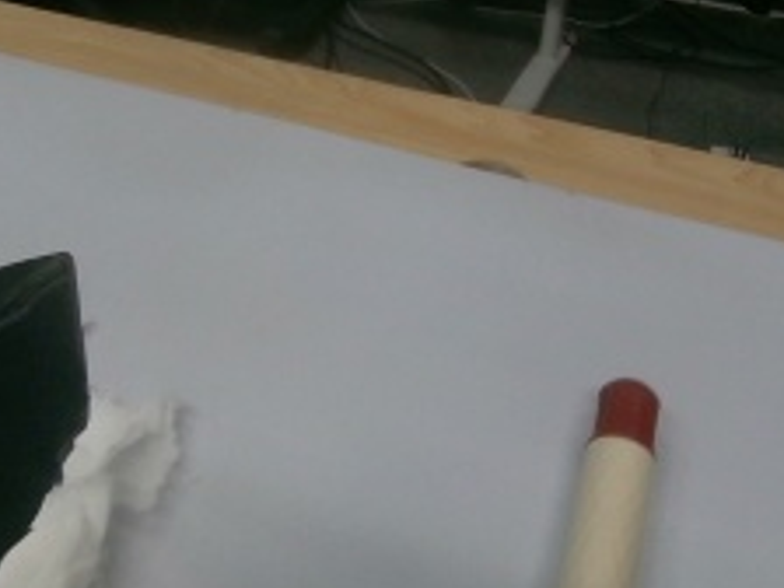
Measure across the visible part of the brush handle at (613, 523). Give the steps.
Actual size ≈ 2.4 cm
Edge pixels: (570, 516), (646, 530)
Size in pixels = √((646 − 570)² + (530 − 516)²) = 77 px
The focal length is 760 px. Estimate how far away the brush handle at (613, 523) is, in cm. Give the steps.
Depth = focal length × actual size ÷ size in pixels = 760 × 2.4 ÷ 77 = 23.7 cm
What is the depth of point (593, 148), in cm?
45.9
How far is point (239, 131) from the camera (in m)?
0.438
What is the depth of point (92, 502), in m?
0.237
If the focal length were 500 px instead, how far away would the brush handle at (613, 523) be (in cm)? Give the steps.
Depth = focal length × actual size ÷ size in pixels = 500 × 2.4 ÷ 77 = 15.6 cm
